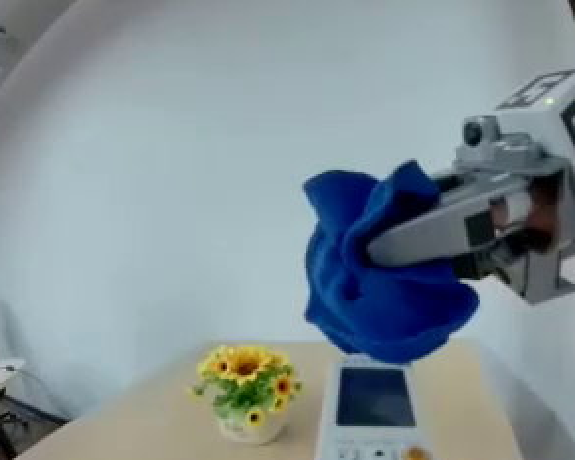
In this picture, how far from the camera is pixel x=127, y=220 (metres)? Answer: 1.315 metres
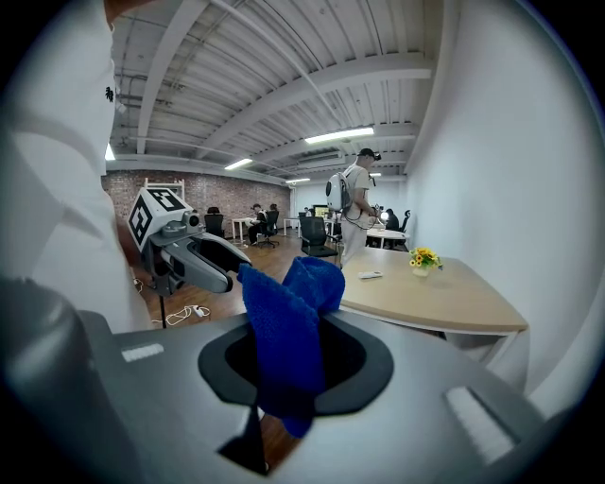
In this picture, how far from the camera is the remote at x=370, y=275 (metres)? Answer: 0.720 metres
